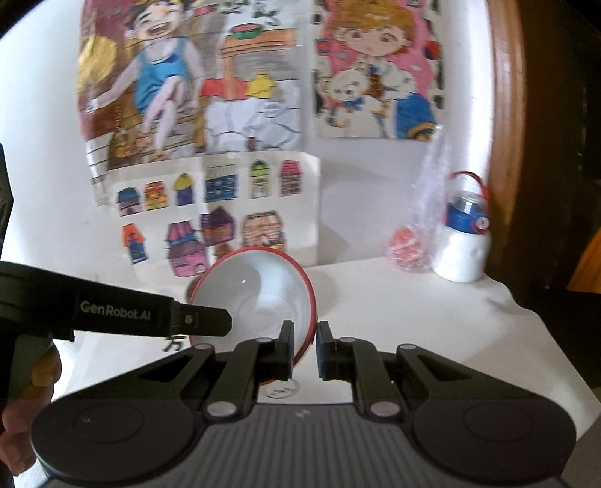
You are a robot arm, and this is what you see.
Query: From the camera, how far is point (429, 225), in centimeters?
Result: It's 42.1 cm away.
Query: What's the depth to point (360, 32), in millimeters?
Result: Around 341 mm.
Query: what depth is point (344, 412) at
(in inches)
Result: Approximately 2.0 in.
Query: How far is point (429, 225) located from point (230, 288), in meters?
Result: Straight line: 0.369 m.
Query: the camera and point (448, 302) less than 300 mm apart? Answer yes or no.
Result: no
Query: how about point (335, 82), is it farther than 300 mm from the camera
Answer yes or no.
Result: yes
